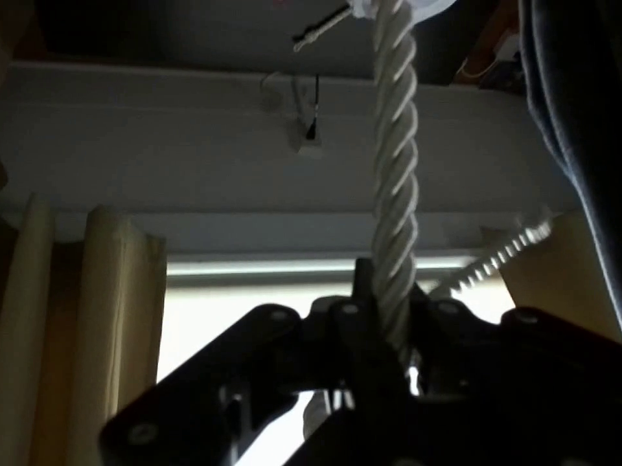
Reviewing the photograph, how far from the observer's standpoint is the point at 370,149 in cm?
148.5

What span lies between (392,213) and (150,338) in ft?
3.151

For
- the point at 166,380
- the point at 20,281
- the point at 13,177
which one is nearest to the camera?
the point at 166,380

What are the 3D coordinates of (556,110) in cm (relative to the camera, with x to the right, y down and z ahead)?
(16.7, -8.3, 33.3)

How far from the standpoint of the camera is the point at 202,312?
1.100 m

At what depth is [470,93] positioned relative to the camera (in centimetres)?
173.5

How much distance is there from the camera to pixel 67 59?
1.456 meters

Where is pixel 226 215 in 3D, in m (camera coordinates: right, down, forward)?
(-0.225, -0.047, 1.247)

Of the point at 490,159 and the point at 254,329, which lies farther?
the point at 490,159

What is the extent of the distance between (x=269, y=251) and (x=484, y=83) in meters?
1.067

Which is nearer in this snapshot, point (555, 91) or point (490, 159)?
point (555, 91)

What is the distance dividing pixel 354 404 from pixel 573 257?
4.084ft

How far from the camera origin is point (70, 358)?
2.901ft

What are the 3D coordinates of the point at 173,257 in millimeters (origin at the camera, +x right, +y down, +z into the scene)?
(-331, 58, 1124)

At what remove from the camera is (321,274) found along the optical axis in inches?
47.24

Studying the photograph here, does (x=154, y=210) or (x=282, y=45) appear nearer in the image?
(x=282, y=45)

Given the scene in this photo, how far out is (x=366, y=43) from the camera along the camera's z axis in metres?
1.010

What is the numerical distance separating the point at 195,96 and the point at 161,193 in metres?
0.391

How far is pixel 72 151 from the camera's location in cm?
127.7

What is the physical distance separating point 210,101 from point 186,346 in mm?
789

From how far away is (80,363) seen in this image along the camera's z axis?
0.848 metres

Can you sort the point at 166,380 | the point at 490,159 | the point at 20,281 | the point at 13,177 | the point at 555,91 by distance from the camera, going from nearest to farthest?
the point at 166,380 < the point at 555,91 < the point at 20,281 < the point at 13,177 < the point at 490,159

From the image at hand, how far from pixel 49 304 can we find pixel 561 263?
3.801 feet
